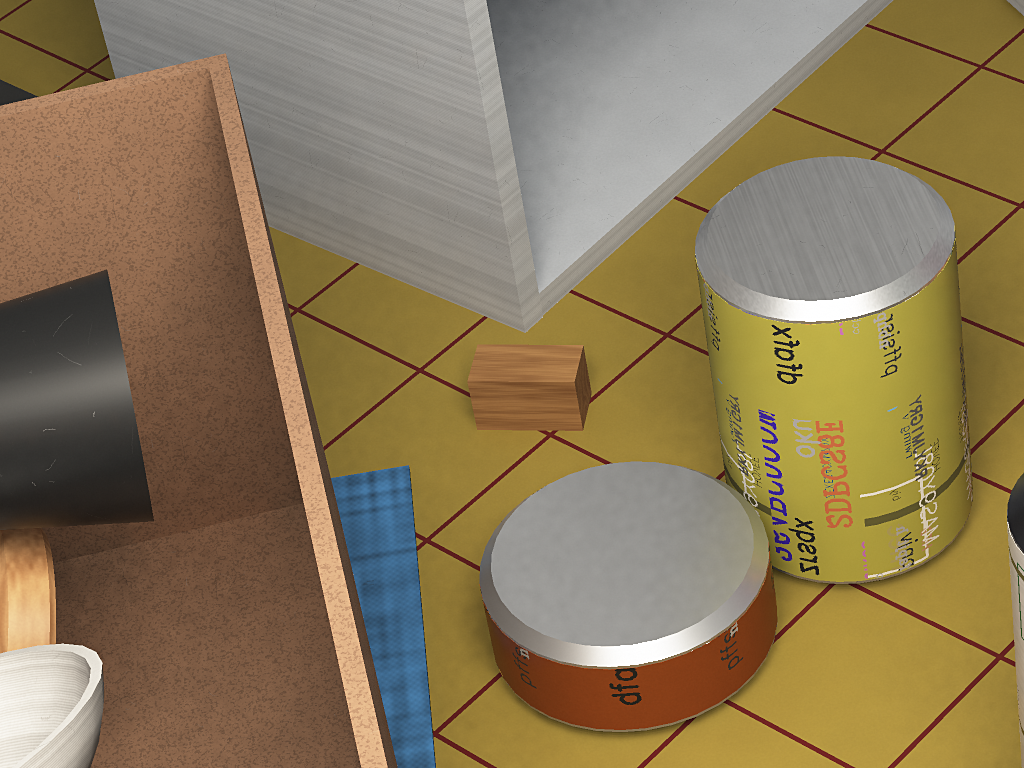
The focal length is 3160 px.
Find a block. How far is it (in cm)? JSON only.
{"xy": [530, 387], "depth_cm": 100.5}
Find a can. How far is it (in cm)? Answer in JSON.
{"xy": [629, 596], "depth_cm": 90.3}
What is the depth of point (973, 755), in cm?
88.6
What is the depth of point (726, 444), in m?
0.94
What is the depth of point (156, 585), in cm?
98.0
